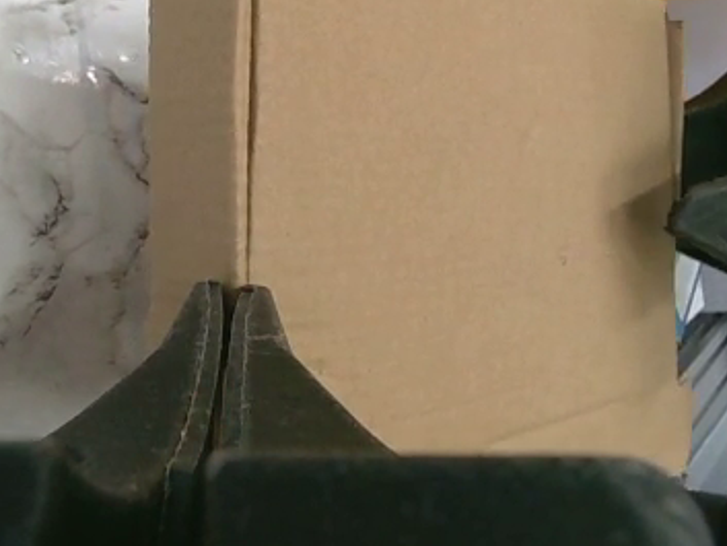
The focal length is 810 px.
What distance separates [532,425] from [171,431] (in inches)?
6.27

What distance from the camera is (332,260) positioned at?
16.4 cm

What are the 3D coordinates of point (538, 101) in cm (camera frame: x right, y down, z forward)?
(4.6, -4.6, 21.9)

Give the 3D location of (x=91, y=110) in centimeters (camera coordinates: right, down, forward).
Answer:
(-8.5, -5.1, 24.1)

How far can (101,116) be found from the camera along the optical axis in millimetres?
244

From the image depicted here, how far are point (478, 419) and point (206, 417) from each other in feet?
0.423

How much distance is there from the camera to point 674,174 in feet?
0.941

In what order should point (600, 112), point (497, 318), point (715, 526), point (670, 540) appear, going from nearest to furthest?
point (670, 540), point (497, 318), point (600, 112), point (715, 526)

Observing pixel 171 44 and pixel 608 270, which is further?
pixel 608 270

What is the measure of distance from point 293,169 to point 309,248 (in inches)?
0.63

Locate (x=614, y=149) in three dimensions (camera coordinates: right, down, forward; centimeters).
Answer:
(7.6, -3.8, 25.3)

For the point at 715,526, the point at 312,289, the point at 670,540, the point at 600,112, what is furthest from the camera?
the point at 715,526

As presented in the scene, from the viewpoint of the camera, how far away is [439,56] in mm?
186

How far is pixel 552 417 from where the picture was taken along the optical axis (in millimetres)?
232

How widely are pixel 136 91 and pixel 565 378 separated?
15.8cm

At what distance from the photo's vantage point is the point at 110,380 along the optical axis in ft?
0.805

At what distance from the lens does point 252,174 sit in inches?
5.72

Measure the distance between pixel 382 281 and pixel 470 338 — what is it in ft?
0.122

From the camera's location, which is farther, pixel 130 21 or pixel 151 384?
pixel 130 21

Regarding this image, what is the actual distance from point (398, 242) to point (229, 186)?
0.157 ft

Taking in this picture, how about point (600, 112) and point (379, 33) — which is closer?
point (379, 33)

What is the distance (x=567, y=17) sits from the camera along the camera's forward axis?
0.228 m

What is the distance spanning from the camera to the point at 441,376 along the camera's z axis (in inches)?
7.62
